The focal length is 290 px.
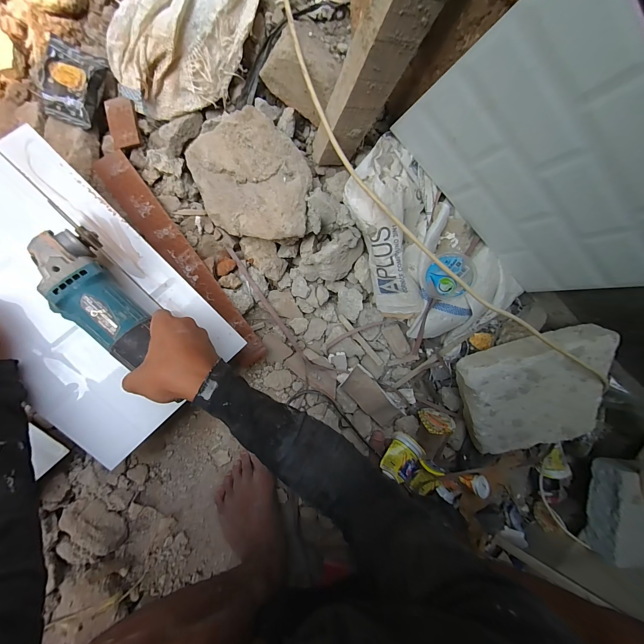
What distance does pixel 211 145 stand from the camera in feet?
1.39

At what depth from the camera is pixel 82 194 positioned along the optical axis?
384 millimetres

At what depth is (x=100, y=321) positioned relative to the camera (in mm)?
325

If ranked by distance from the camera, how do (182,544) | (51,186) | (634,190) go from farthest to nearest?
1. (182,544)
2. (51,186)
3. (634,190)

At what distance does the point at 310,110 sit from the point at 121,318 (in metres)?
0.40

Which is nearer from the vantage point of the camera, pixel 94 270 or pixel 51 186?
pixel 94 270

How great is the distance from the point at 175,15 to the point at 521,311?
0.77 metres

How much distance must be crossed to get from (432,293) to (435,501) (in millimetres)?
512

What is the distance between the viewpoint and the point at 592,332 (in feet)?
1.61

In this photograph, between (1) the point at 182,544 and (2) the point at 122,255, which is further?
(1) the point at 182,544

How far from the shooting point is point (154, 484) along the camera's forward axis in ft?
1.63

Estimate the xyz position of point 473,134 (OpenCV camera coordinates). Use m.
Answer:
(0.191, -0.236, 0.361)

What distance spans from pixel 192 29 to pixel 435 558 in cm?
67.2

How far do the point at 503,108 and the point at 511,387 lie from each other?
42.7 cm

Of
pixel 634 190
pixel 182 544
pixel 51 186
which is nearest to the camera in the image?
pixel 634 190

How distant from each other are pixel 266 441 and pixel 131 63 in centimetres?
53.7

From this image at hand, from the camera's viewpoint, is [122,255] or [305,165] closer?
[122,255]

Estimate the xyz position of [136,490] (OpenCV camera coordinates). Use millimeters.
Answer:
(-312, 283, 481)

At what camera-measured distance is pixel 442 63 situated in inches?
13.31

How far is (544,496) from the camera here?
734 mm

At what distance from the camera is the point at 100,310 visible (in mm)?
325

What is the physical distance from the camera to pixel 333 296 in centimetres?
57.4

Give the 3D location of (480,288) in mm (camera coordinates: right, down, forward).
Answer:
(288, -61, 519)
